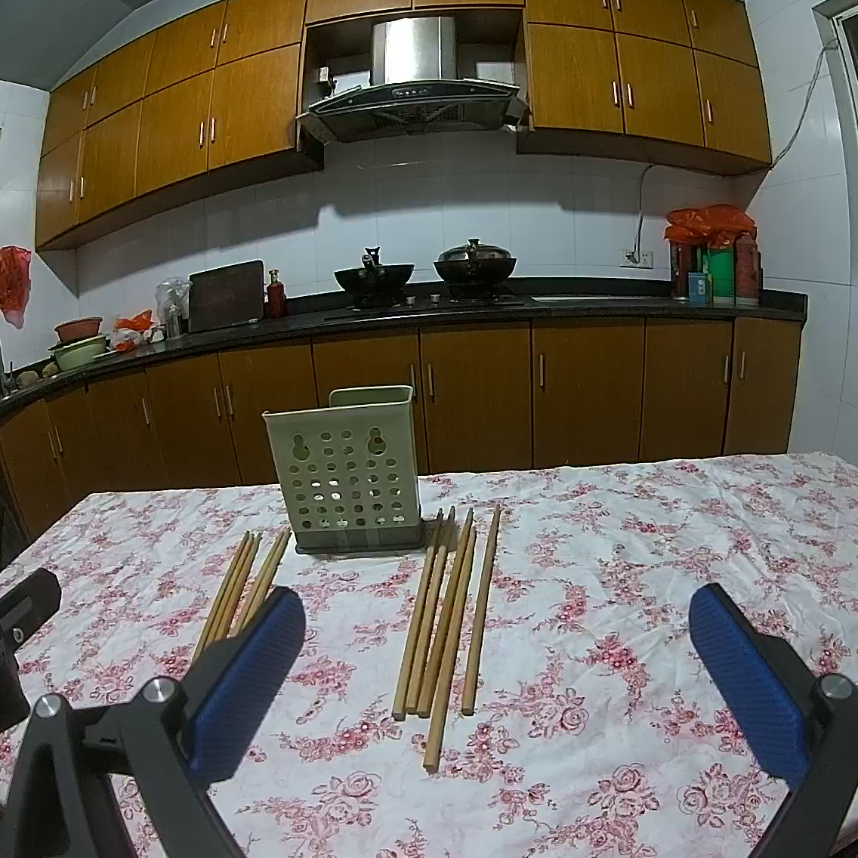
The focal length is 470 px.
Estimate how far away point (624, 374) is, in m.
1.628
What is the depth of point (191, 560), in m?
0.404
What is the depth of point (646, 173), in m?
1.849
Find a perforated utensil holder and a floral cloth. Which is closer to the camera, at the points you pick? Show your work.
Perforated utensil holder: pixel (344, 458), depth ≈ 39.4 cm
Floral cloth: pixel (600, 796), depth ≈ 19.7 cm
Compare the depths: 19.7 < 39.4
Closer: floral cloth
